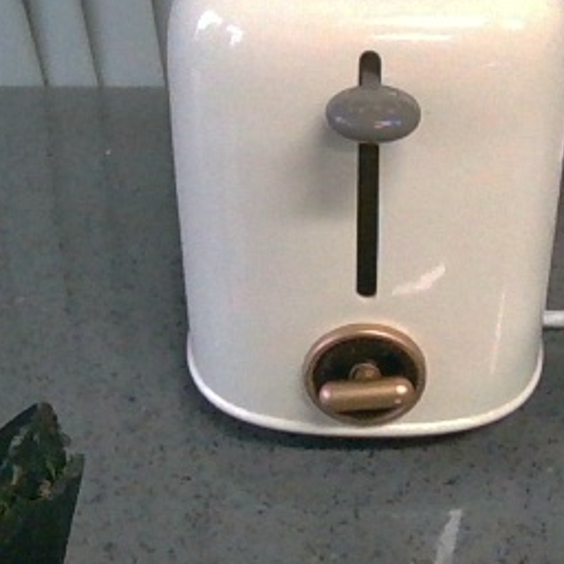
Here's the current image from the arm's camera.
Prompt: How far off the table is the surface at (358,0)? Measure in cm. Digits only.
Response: 15.9

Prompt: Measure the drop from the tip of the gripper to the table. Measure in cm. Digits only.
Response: 15.4

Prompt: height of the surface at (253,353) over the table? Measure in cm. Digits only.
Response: 4.7

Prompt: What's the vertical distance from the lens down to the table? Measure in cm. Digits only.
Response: 22.3

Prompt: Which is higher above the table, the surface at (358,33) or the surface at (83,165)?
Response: surface at (358,33)

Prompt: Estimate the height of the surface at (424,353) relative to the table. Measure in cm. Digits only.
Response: 4.9

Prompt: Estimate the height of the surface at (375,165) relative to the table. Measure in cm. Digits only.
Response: 11.7

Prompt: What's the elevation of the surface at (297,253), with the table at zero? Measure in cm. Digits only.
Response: 8.6

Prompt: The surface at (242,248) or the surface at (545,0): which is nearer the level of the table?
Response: surface at (242,248)

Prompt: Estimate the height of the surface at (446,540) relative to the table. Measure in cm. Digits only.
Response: 0.0

